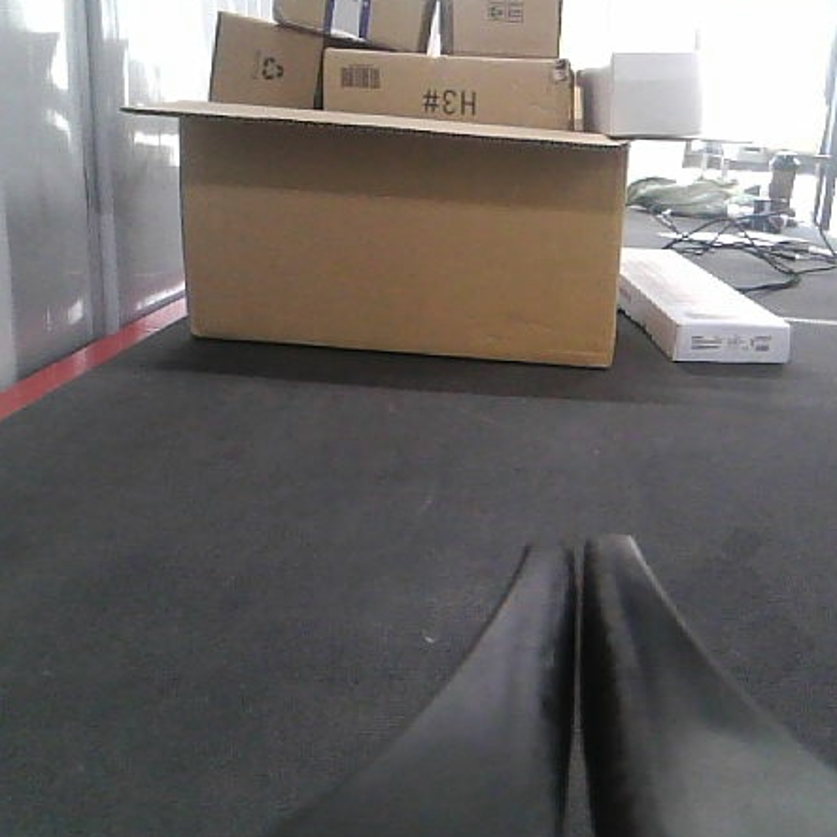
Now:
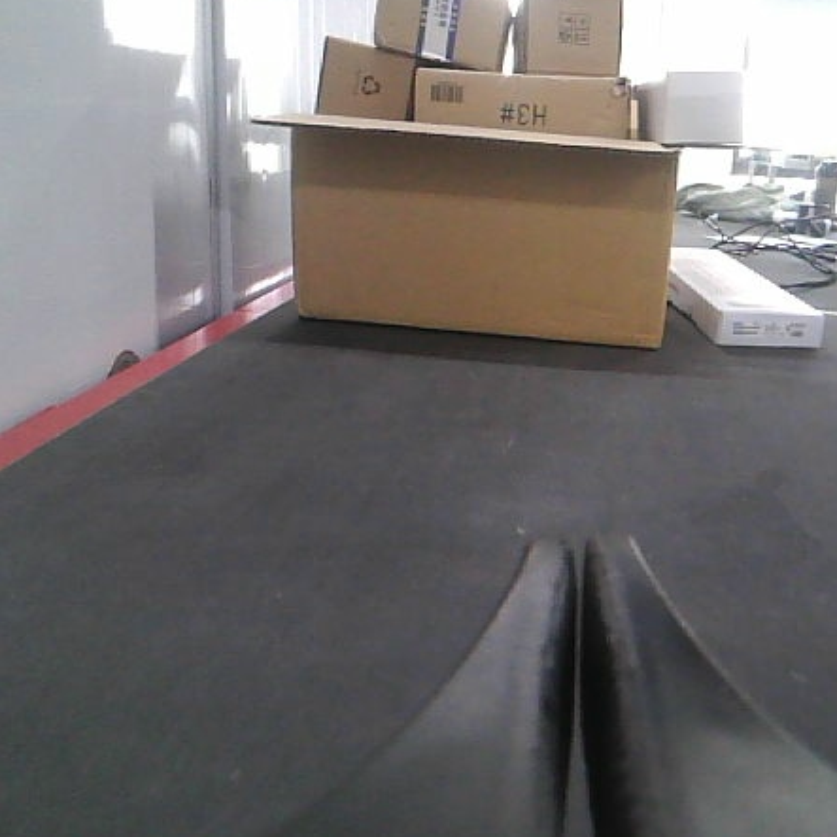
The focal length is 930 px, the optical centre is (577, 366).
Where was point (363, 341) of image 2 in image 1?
[266, 366]
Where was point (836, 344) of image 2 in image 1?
[803, 358]
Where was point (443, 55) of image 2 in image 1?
[355, 34]
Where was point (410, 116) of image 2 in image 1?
[319, 104]
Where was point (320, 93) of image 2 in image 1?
[213, 77]
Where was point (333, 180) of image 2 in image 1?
[229, 178]
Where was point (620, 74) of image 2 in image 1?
[560, 56]
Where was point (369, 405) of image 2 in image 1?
[259, 453]
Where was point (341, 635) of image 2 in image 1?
out of view
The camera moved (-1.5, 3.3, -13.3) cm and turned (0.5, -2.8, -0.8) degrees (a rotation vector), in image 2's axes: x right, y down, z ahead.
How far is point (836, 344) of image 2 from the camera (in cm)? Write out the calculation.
Match in image 1: (803, 358)
Lens distortion: small
With the camera's turn undone = (803, 358) rotated by (-0.5, 2.8, 0.8) degrees = (852, 370)
Shift in y = 370 - 344 = 26 px
Pixels from centre = 370 - 366 = 4 px
Depth = (focal length · move down - pixels from centre · move ahead) / shift = (930 · 3.3 - 4 · (-13.3)) / 26 = (3069 - (-53.2)) / 26 = 3122.2 / 26 = 120.1 cm
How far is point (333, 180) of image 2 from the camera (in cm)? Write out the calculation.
Match in image 1: (229, 178)
Lens distortion: small
With the camera's turn undone = (229, 178) rotated by (-0.5, 2.8, 0.8) degrees = (283, 185)
Shift in x = 283 - 333 = -50 px
Pixels from centre = 283 - 577 = -294 px
Depth = (focal length · move right - pixels from centre · move ahead) / shift = (930 · (-1.5) - (-294) · (-13.3)) / (-50) = (-1395 - 3910.2) / (-50) = -5305.2 / (-50) = 106.1 cm
